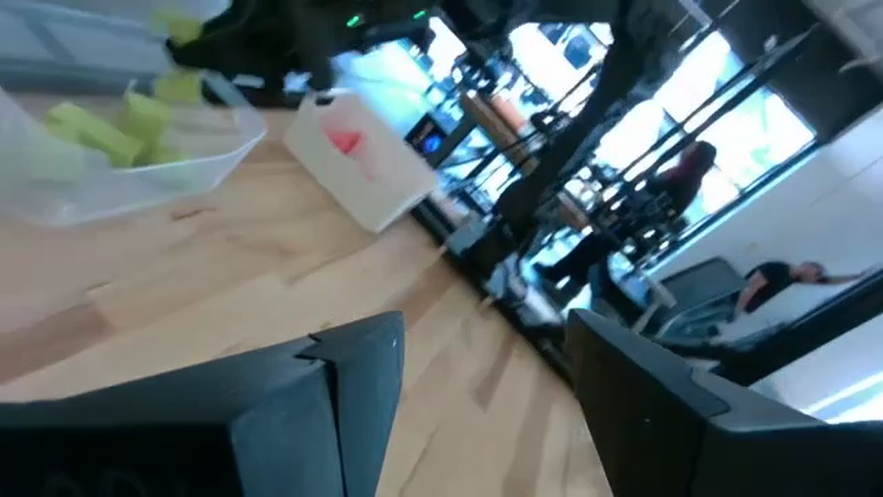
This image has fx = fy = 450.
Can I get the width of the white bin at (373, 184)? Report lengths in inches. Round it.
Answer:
Approx. 7 in.
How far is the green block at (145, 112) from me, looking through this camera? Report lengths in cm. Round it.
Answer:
Approx. 39 cm.
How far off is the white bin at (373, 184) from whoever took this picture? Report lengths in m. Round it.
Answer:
Approx. 0.56 m.
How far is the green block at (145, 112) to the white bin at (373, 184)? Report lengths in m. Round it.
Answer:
Approx. 0.25 m.
